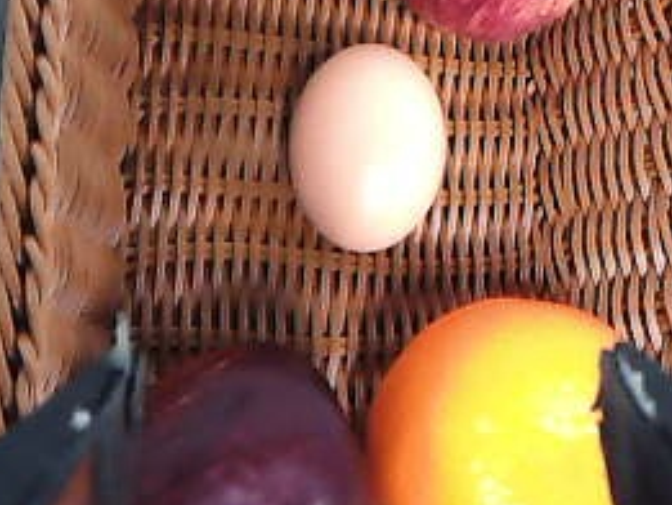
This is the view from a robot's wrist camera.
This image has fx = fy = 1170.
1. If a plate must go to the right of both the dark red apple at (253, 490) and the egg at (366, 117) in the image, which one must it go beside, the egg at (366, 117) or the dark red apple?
the egg
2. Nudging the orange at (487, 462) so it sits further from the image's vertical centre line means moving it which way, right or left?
right
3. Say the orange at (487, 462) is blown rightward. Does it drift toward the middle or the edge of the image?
the edge
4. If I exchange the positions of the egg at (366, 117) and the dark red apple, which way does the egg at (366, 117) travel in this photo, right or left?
left
